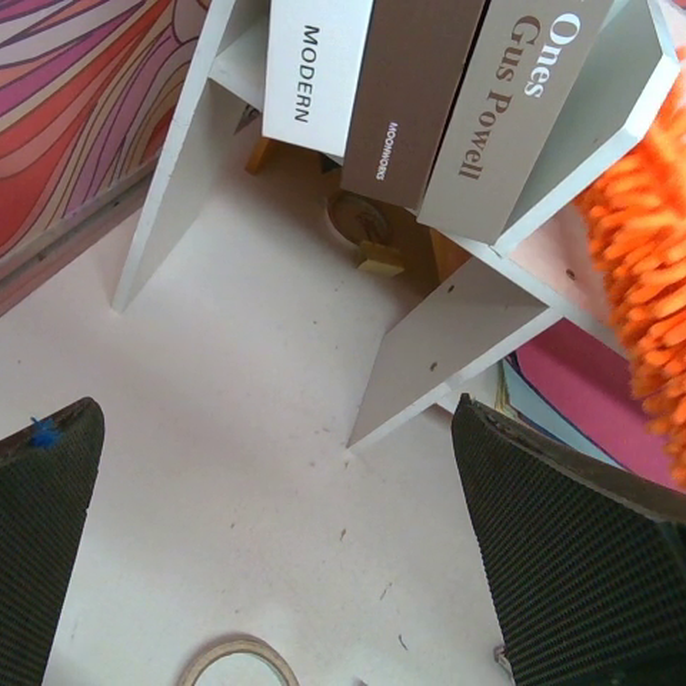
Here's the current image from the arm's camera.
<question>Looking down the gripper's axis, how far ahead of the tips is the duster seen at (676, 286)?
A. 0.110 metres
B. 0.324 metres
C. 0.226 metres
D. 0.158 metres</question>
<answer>A. 0.110 metres</answer>
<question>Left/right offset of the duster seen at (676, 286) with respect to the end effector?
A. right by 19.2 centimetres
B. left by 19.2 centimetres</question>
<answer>A. right by 19.2 centimetres</answer>
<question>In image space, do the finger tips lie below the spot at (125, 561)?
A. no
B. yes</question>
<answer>A. no</answer>
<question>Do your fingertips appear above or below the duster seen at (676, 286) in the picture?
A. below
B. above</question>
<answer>A. below</answer>
